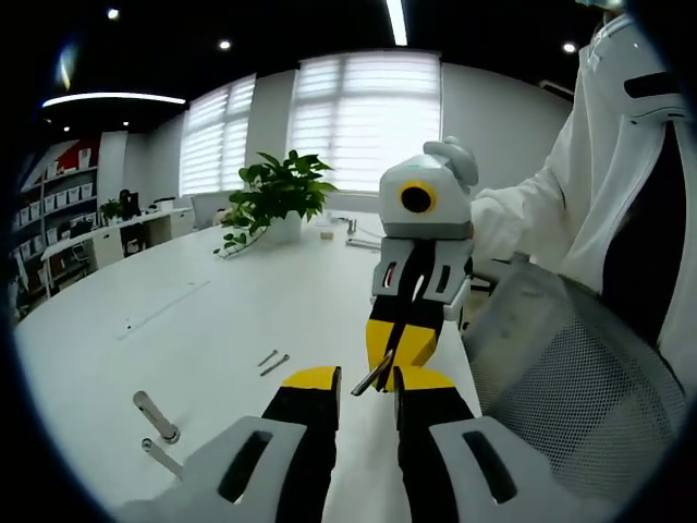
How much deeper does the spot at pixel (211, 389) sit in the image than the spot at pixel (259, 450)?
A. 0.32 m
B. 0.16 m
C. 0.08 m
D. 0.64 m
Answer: B.
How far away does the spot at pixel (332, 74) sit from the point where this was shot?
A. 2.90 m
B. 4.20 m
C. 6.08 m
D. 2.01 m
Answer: D.
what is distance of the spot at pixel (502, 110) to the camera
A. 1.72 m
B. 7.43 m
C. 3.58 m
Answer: A.
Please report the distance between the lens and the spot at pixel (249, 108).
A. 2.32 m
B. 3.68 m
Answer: A.
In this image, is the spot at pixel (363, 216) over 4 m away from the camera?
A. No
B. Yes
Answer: A.
